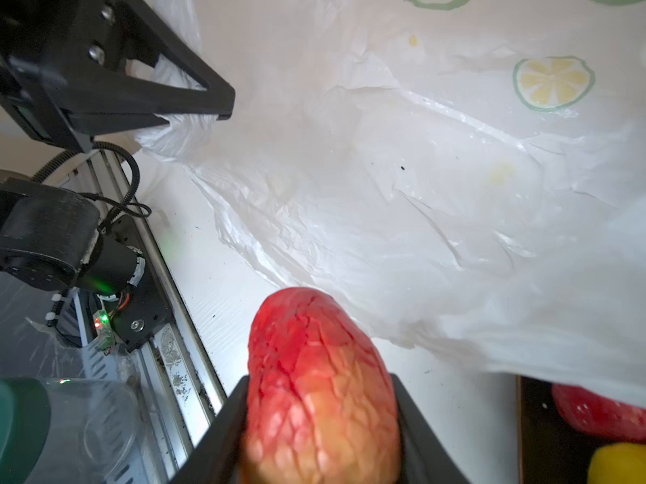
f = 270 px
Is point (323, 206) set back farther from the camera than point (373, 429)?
Yes.
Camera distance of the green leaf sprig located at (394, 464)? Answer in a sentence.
No green leaf sprig in view, so I can't say.
